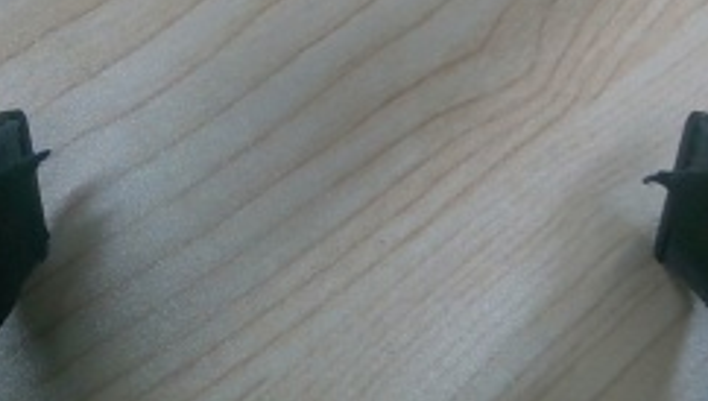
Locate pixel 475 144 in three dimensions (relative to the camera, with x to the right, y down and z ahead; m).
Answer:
(0.020, -0.009, 0.107)

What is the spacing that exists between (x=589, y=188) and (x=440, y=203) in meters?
0.025

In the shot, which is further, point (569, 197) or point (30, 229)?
point (569, 197)

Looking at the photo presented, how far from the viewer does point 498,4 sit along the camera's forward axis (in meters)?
0.115

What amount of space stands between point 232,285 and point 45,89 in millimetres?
47

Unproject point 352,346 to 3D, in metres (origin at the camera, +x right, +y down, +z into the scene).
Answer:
(0.000, 0.021, 0.096)

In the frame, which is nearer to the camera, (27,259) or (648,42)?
(27,259)

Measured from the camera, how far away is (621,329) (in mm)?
100

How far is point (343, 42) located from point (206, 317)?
52 millimetres

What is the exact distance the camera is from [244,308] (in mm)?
96

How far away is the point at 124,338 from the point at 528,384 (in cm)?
5.9

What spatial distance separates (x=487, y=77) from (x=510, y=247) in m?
0.030

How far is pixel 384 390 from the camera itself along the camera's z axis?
0.310 ft

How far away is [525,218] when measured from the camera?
4.09 inches

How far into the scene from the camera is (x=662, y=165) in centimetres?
10.9

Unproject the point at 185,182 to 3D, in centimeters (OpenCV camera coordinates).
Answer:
(-2.7, -0.3, 10.0)

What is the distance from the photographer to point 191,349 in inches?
3.68

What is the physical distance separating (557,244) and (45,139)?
84 millimetres

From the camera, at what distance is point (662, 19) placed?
0.384 ft

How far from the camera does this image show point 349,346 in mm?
96
